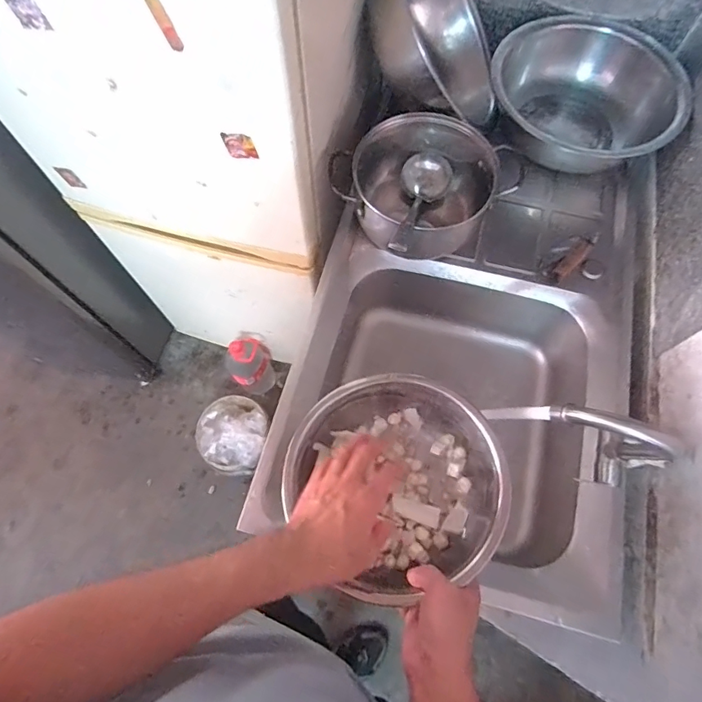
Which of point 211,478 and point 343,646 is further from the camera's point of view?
point 211,478

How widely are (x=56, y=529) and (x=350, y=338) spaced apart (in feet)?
3.767

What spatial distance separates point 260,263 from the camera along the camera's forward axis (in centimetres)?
90.5

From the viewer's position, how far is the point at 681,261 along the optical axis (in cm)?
69.2

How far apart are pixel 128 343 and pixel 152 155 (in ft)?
3.292

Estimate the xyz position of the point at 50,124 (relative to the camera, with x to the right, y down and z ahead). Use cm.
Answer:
(-45.3, -34.2, 67.8)

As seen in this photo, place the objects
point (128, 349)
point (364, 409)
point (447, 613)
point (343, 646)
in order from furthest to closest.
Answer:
point (128, 349), point (343, 646), point (364, 409), point (447, 613)

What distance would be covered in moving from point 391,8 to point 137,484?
1392 millimetres

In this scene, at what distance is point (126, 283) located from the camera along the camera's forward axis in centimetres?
147.4

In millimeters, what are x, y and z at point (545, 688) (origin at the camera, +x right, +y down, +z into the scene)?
(593, 1027, 1369)

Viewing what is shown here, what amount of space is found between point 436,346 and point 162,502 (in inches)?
39.77

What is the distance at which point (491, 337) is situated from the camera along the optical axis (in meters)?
0.897

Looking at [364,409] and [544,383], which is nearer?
[364,409]

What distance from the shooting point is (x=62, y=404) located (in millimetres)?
1497

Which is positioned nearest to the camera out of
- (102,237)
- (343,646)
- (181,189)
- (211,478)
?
(181,189)

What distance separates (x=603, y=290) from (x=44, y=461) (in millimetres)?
1611

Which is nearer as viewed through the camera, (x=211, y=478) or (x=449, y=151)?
(x=449, y=151)

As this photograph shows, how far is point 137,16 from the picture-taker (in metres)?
0.473

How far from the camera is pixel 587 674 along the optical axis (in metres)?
0.661

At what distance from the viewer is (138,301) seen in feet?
4.952

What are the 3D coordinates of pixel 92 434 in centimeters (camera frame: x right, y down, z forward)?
(-84.1, 27.0, 146.0)

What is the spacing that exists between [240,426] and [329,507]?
0.921m

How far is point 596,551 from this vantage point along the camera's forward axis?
0.598 m
